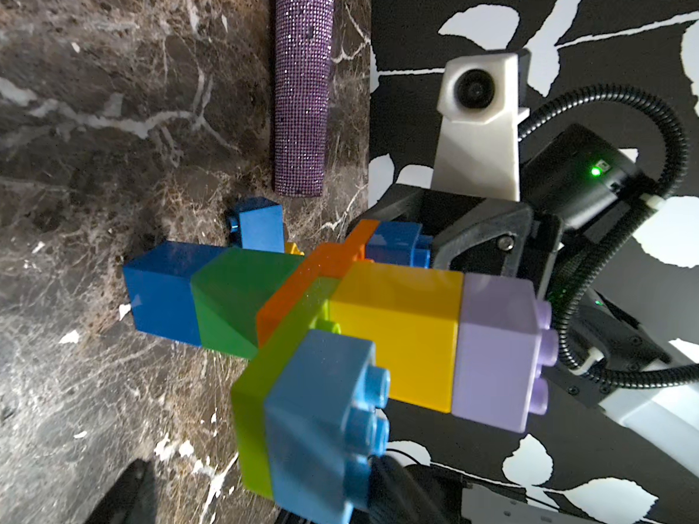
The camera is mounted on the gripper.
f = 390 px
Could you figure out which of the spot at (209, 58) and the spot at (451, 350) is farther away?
spot at (209, 58)
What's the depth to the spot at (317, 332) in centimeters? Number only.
11.3
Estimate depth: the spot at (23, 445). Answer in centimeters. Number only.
12.1
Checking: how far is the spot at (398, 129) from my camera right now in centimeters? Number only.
63.8
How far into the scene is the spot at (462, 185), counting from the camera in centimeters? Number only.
25.9
